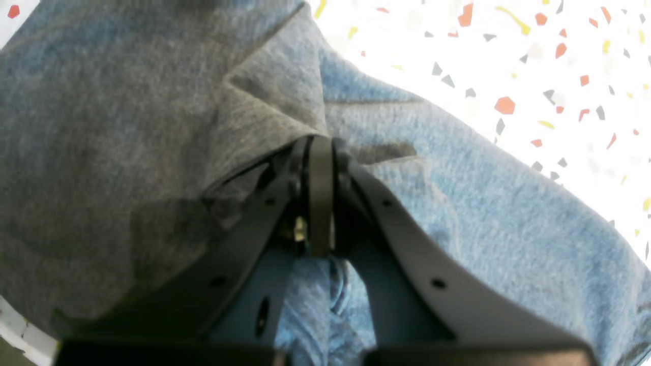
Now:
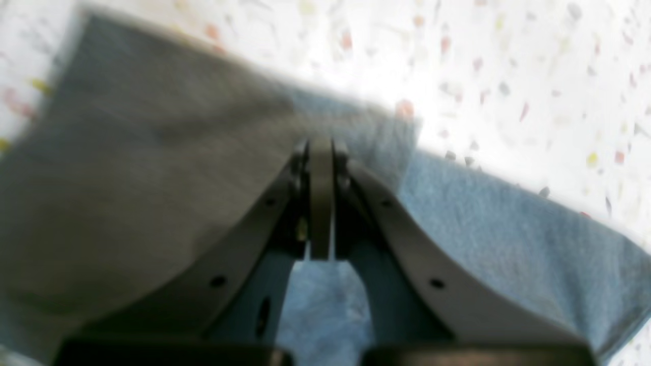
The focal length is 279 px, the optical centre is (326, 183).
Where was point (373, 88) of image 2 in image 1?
[487, 78]
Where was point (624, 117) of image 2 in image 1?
out of view
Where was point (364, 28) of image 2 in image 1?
[493, 14]
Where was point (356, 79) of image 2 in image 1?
[473, 63]
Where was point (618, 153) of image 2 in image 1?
out of view
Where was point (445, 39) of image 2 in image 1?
[565, 50]
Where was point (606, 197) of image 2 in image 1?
out of view
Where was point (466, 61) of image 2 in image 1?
[578, 77]
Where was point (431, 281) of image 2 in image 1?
on the gripper
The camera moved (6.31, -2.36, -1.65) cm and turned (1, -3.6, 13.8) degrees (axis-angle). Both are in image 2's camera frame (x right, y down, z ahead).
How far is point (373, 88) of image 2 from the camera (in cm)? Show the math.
Same point in image 1: (487, 78)
Lens distortion: small
Corrected for the turn = (487, 78) rotated by (-1, 3.6, -13.8) degrees = (479, 41)
Shift in x = 479 - 373 = 106 px
Pixels from centre = 479 - 326 = 153 px
Depth = (focal length · move right - pixels from centre · move ahead) / shift = (279 · 6.31 - 153 · (-1.65)) / 106 = (1760.49 - (-252.45)) / 106 = 2012.94 / 106 = 19.0 cm
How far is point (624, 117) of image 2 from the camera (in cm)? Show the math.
Same point in image 1: out of view, so can't triangulate
Depth ≈ 20.5 cm
